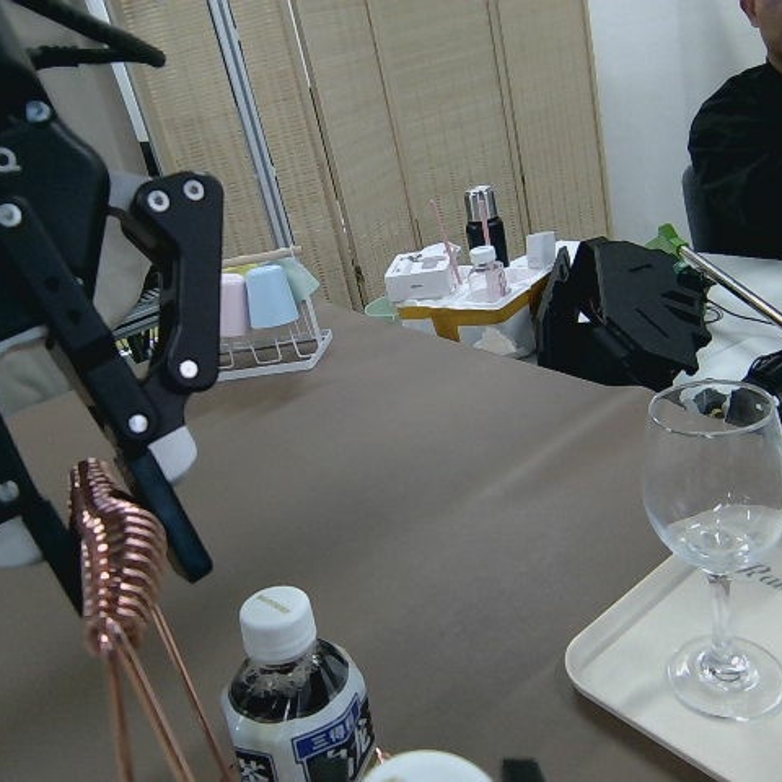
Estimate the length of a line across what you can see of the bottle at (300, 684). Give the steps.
Physical size ≈ 5.8 cm
Opposite edges: (228, 684), (364, 684)
Size in pixels = 364 - 228 = 136 px
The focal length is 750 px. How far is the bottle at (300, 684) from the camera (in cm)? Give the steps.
Distance from the camera = focal length · physical size / size in pixels = 750 · 5.8 / 136 = 32.0 cm
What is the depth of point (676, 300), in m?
1.015
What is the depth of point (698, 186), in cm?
156.8
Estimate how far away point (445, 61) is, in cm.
221.0
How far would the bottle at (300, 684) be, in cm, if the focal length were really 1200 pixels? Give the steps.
Distance from the camera = focal length · physical size / size in pixels = 1200 · 5.8 / 136 = 51.2 cm
